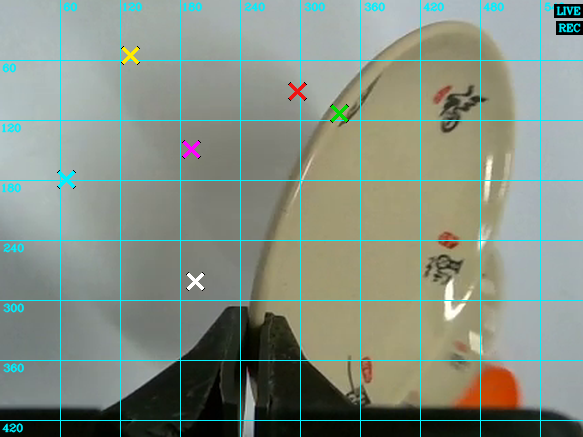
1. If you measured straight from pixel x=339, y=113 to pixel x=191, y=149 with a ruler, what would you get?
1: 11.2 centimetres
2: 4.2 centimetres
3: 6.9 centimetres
1
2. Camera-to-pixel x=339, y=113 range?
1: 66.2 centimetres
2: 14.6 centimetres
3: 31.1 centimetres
2
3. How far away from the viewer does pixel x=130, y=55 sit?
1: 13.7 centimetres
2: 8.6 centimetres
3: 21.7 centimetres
3
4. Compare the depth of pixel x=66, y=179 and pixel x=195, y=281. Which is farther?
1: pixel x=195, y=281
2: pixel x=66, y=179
1
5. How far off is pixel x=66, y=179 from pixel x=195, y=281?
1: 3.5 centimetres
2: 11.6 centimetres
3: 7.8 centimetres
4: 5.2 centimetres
3
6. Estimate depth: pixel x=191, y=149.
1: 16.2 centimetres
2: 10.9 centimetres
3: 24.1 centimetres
3
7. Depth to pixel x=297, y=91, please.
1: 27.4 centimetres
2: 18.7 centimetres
1
